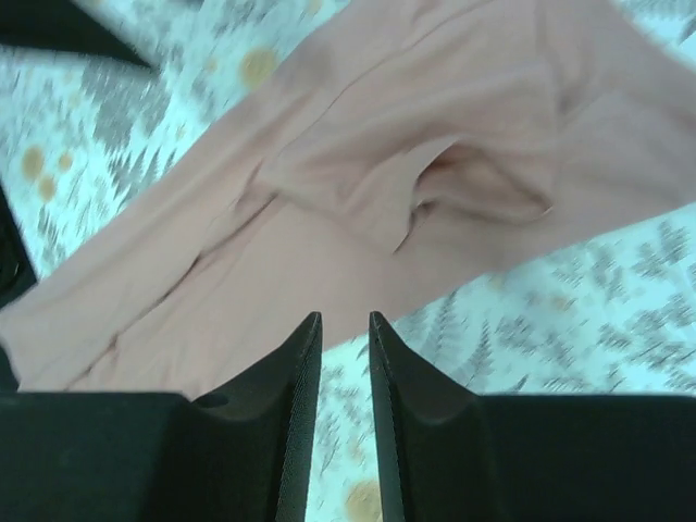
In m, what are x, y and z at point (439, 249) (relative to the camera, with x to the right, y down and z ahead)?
(0.064, -0.011, 0.301)

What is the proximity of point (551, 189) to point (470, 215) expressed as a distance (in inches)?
2.10

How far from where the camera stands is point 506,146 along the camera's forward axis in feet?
0.923

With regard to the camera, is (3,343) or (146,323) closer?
(146,323)

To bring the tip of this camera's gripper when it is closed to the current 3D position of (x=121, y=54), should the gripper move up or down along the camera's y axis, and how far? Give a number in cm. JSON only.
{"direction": "up", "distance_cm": 11.9}

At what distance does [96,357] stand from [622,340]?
455mm

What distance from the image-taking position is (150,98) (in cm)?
41.2

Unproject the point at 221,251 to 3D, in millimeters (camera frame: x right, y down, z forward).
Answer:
(-110, -12, 370)

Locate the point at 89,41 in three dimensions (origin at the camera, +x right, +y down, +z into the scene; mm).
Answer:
(-119, -103, 195)

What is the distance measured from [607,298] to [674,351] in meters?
0.046

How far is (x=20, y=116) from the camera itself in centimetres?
48.9

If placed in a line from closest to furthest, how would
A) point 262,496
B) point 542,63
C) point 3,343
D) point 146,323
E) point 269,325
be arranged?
point 262,496 < point 542,63 < point 269,325 < point 146,323 < point 3,343

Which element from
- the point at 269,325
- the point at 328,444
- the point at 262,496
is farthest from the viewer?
the point at 269,325

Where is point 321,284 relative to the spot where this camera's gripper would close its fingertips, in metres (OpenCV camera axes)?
(-0.020, -0.005, 0.185)

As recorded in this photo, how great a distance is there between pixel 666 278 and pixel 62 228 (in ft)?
1.761

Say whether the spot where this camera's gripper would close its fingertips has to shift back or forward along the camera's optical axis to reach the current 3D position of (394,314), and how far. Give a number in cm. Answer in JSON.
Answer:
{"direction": "forward", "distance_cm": 16.2}

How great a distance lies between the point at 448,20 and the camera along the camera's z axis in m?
0.285

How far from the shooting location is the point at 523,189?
0.920 ft

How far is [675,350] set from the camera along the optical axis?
9.73 inches

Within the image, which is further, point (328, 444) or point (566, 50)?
point (328, 444)

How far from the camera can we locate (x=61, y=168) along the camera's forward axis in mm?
458

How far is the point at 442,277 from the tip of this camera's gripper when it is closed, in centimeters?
16.5

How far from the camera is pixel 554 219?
0.897ft

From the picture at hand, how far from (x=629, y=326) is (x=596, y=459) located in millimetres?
273

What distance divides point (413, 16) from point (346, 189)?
0.128 m

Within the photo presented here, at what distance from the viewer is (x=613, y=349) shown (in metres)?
0.259
